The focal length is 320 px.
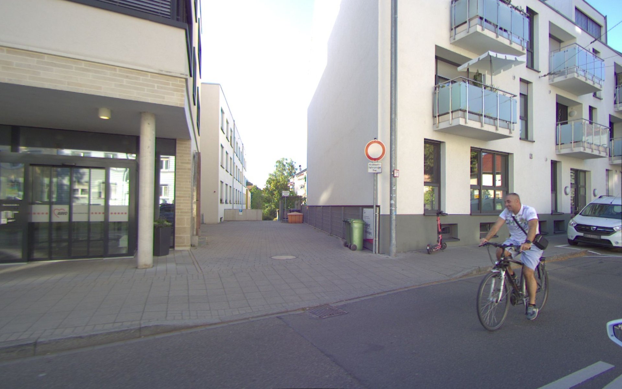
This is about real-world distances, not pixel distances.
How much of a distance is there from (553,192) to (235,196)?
35548 millimetres

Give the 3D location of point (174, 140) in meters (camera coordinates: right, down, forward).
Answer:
(-3.90, -1.53, 8.96)

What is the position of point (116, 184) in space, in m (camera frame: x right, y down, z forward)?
(-5.03, -0.30, 8.14)

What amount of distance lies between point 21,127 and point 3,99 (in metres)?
2.37

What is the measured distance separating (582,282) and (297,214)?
23.1 m

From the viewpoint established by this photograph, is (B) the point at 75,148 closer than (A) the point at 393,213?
No

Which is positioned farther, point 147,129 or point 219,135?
point 219,135

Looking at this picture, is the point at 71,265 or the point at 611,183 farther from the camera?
the point at 611,183

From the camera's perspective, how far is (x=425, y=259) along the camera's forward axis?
9132 mm

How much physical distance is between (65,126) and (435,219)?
33.6ft

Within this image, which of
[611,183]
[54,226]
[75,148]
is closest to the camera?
[54,226]

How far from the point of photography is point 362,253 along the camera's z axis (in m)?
10.2

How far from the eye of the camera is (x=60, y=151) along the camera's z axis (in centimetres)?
1023

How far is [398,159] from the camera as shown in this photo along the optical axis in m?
9.69

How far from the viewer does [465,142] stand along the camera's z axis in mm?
11422

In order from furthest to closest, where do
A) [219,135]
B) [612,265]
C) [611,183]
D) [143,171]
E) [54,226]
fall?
[219,135], [611,183], [612,265], [54,226], [143,171]

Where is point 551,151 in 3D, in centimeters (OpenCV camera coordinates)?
(1108, -201, 1487)

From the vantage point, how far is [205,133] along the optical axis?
1006 inches

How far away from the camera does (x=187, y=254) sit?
32.2 ft

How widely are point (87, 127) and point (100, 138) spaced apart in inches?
49.8

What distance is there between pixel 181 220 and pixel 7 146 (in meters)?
5.52

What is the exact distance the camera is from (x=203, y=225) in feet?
83.1

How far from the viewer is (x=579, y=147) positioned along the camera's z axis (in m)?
14.2
